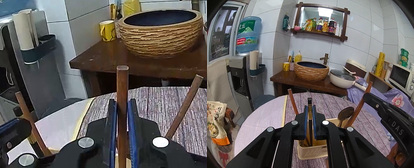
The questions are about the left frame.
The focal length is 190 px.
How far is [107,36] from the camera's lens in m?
1.075

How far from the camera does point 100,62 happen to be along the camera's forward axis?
2.776 feet

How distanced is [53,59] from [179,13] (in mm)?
714

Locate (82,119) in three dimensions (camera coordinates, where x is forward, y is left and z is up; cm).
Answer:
(50.2, 5.6, -9.5)

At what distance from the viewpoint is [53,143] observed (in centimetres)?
45.1

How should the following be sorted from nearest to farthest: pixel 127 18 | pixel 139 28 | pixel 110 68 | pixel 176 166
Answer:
pixel 176 166 → pixel 139 28 → pixel 110 68 → pixel 127 18

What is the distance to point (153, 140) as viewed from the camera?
0.082m

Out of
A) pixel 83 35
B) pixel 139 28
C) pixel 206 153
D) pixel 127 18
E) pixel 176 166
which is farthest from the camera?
pixel 83 35

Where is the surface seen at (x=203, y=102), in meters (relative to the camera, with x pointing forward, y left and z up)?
(0.472, -0.266, -0.057)

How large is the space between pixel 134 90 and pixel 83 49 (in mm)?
506

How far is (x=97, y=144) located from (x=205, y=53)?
2.505 ft

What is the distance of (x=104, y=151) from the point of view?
0.081 meters

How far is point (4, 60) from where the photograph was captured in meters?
0.837

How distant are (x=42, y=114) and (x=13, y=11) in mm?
560

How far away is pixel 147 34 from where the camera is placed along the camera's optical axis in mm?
688

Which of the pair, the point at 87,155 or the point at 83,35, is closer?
the point at 87,155

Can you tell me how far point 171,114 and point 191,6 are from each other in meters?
0.662

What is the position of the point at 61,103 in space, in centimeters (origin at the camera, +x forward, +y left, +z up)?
(109.2, 23.8, -11.7)

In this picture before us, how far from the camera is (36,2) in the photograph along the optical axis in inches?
36.48

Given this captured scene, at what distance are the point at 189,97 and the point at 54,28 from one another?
2.991ft

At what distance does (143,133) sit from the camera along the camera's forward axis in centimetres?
9.0

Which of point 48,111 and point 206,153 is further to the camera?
point 48,111

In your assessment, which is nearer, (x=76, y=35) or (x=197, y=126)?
(x=197, y=126)
